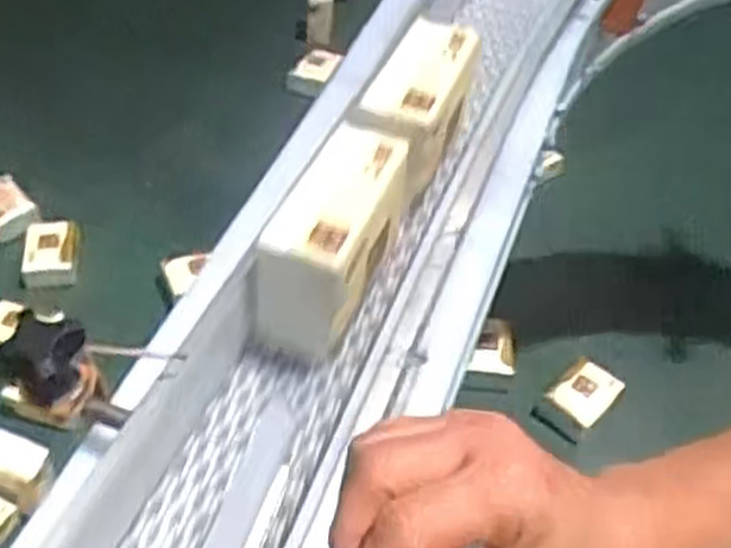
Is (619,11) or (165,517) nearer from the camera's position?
(165,517)

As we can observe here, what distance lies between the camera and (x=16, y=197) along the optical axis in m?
1.632

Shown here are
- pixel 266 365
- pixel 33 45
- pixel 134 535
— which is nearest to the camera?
pixel 134 535

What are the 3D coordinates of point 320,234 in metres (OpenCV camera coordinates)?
(-0.025, -0.022, 0.513)

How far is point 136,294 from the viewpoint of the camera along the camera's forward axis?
1.834 m

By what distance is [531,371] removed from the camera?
5.351 ft

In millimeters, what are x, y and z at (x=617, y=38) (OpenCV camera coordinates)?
(267, -250, 989)

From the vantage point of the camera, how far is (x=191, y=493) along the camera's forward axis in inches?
19.49

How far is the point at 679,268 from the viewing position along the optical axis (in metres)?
1.848

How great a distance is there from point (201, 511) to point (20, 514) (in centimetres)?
95.5

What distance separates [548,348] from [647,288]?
1.174 ft

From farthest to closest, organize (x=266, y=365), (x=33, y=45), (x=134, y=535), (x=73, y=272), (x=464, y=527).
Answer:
1. (x=33, y=45)
2. (x=73, y=272)
3. (x=266, y=365)
4. (x=134, y=535)
5. (x=464, y=527)

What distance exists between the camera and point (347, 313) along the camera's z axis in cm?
55.5

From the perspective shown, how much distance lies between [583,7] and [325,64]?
1269 mm

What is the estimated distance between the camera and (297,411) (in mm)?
533

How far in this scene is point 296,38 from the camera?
215.8cm

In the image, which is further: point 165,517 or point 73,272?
point 73,272

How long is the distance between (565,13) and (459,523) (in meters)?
0.643

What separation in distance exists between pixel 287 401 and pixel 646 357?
1281mm

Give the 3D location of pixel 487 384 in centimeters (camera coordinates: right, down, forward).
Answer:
(21.0, 18.9, 161.2)

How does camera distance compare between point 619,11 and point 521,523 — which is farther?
point 619,11

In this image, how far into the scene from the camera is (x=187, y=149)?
1798 millimetres

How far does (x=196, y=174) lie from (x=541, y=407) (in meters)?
0.816
